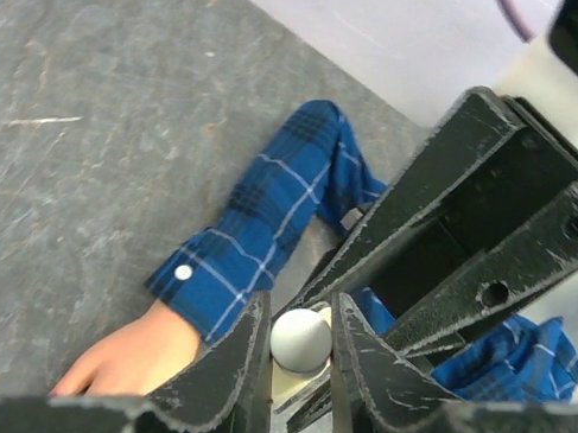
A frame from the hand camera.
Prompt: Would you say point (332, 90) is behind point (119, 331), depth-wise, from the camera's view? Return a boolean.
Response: True

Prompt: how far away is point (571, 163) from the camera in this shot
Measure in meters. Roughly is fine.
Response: ~0.16 m

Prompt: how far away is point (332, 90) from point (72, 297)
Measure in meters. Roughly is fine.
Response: ~0.45 m

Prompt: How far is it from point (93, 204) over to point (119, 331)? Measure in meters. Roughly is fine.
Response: ~0.13 m

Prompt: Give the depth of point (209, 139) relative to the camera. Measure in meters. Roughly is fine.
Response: ~0.58 m

